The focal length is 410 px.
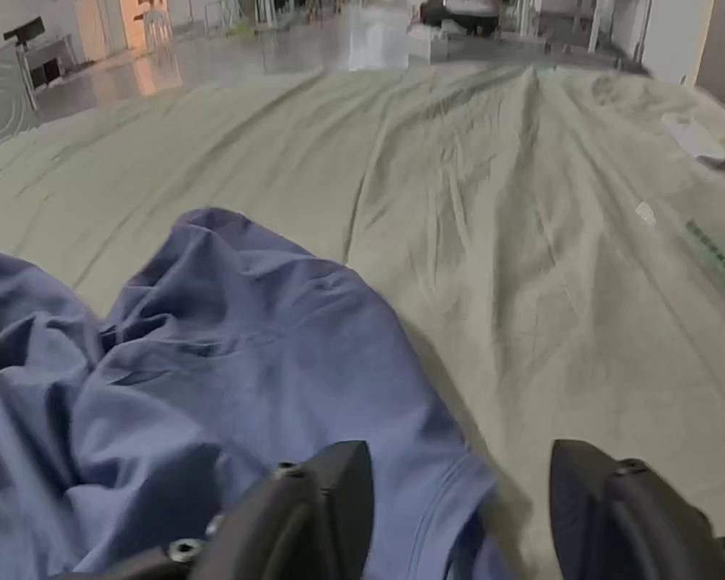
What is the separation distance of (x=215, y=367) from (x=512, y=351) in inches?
6.98

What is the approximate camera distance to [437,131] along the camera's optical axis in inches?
17.67

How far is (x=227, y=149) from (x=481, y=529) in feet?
1.575

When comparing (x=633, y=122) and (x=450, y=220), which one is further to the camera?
(x=633, y=122)

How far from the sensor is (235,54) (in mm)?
3730

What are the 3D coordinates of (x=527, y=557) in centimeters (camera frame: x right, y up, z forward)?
(6.4, -11.8, 14.3)

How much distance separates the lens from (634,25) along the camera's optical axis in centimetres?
228.2

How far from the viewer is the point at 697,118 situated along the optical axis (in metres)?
0.448

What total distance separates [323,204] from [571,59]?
127.97 inches

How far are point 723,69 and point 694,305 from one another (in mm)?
641

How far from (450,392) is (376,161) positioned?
0.271 m

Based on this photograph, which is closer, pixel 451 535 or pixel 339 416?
pixel 451 535

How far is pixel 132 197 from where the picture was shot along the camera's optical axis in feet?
1.397

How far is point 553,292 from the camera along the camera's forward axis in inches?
9.77

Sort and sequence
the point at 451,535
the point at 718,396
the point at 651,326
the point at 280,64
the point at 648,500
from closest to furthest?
the point at 648,500, the point at 451,535, the point at 718,396, the point at 651,326, the point at 280,64

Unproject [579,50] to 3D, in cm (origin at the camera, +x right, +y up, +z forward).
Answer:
(178.6, 213.1, 280.7)

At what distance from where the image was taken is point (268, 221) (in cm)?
34.9

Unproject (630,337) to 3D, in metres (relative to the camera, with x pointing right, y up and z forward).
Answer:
(0.161, -0.031, 0.211)

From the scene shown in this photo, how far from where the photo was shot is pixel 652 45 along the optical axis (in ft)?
6.660

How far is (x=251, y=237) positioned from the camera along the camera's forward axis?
29.3 cm

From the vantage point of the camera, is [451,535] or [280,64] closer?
[451,535]

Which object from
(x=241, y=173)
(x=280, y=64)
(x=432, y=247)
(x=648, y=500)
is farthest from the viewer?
(x=280, y=64)

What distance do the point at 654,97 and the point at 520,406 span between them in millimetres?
656
